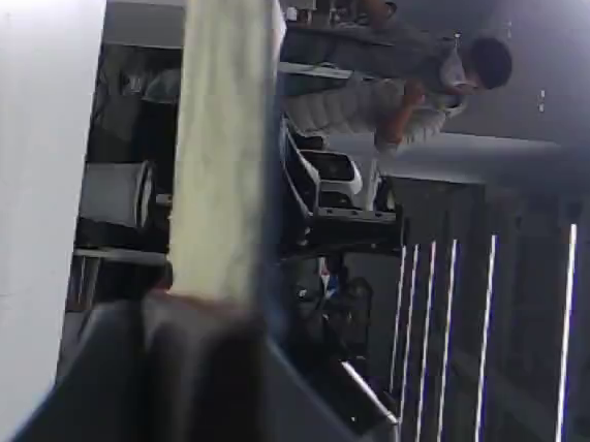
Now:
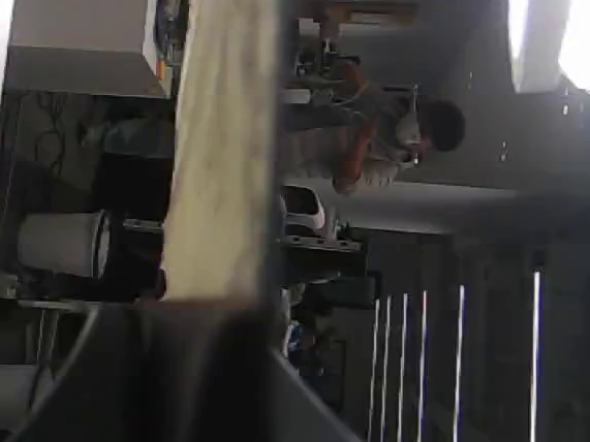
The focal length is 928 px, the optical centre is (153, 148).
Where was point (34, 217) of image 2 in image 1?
hidden
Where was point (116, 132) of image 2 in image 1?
[157, 82]
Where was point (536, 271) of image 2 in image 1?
[573, 222]
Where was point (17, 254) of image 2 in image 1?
hidden
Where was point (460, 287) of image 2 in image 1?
[491, 237]
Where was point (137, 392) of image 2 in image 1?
on the gripper
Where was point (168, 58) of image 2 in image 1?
hidden
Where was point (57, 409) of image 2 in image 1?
on the gripper
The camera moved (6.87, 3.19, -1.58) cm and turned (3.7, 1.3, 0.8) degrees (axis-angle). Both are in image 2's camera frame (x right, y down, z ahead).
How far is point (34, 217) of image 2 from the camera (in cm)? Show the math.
Same point in image 1: hidden, so can't triangulate
Depth ≈ 345.4 cm
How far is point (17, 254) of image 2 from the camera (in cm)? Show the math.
Same point in image 1: hidden, so can't triangulate
Depth ≈ 333.8 cm
